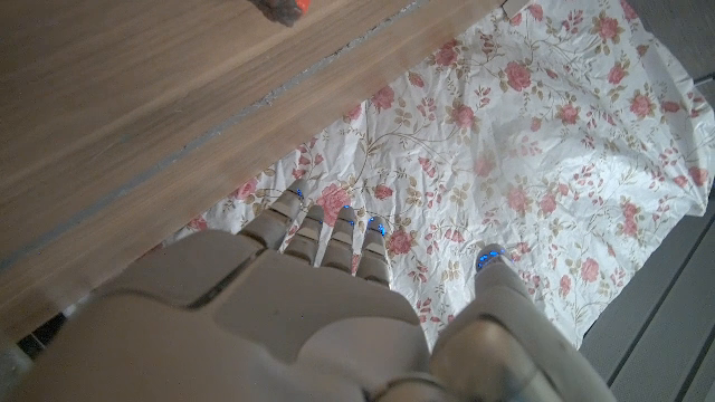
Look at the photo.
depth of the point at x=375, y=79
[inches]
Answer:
I'd say 19 in.
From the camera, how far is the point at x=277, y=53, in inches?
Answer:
Maybe 9 in.
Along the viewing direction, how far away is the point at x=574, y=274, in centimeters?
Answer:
Maybe 68 cm.
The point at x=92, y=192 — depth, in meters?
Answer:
It's roughly 0.22 m from the lens.
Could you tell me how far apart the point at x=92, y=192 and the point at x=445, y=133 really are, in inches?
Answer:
Straight line: 24 in.
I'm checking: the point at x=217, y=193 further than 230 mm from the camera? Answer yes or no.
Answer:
yes
